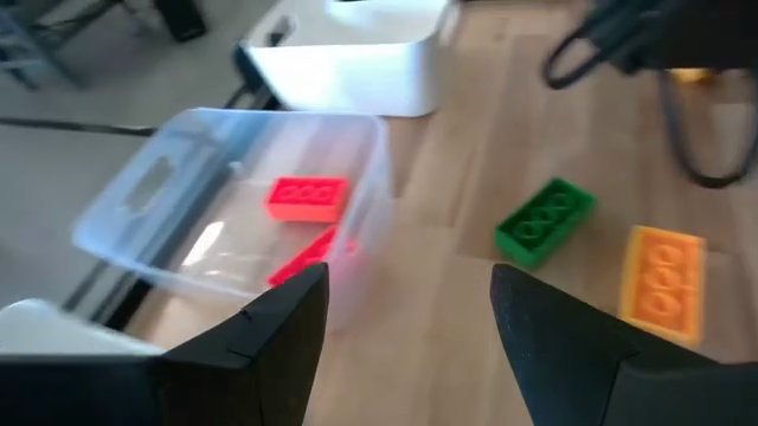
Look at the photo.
If the green block at 533,231 were knocked directly away from the red block at 306,199, would it slide toward the right or left edge of the picture?
A: right B: left
Answer: A
A vertical line sweeps across the photo from right to left. Which does it reach last, the green block at 533,231 or the red block at 306,199?
A: the green block B: the red block
Answer: B
If air were blown at the orange block at 661,290 from the outside inward toward the photo's middle, which way would the orange block at 661,290 be pushed, right or left?
A: left B: right
Answer: A
As the camera sees it, are both 'the gripper isn't left of the orange block at 661,290' and 'the orange block at 661,290 isn't right of the gripper' true?
A: yes B: no
Answer: B
